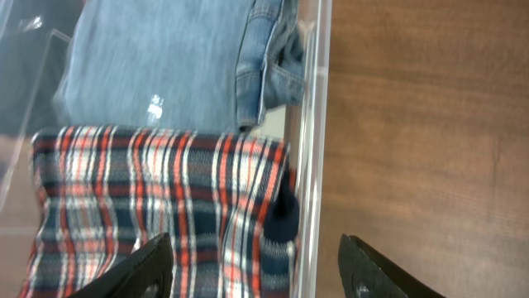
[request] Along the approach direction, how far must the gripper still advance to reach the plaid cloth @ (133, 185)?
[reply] 107 mm
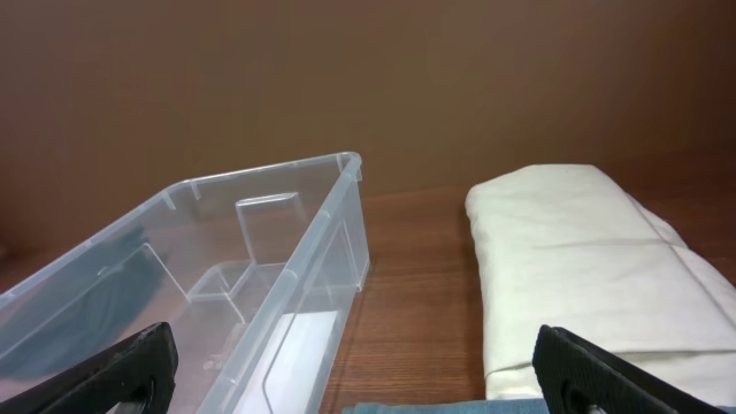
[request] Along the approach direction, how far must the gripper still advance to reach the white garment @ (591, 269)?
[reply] 187 mm
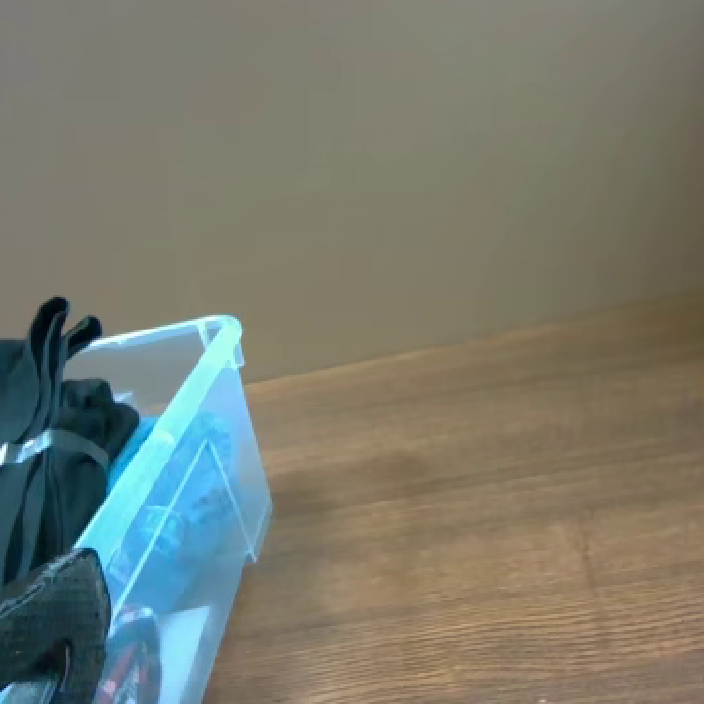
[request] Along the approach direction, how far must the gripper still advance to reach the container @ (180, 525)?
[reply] 173 mm
